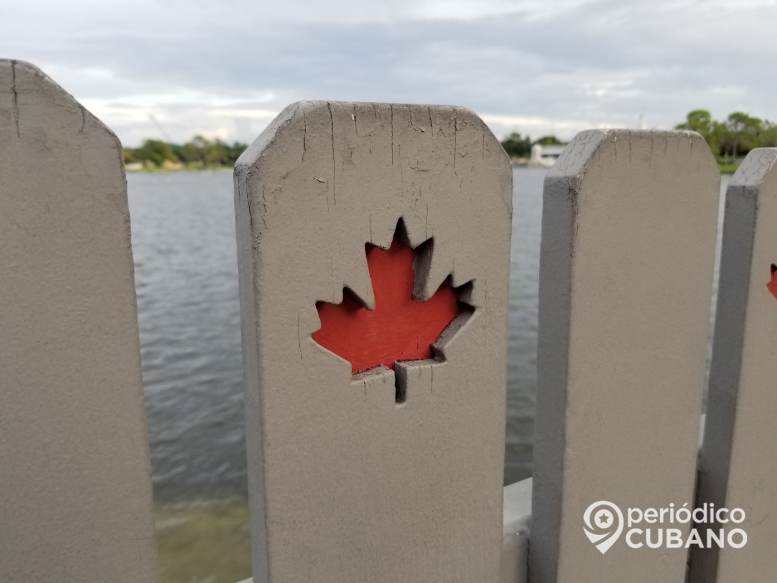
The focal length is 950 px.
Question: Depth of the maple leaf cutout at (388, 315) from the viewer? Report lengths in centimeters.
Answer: 48.1 cm

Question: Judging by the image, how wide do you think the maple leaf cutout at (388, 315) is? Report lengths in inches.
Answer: 2.7 in

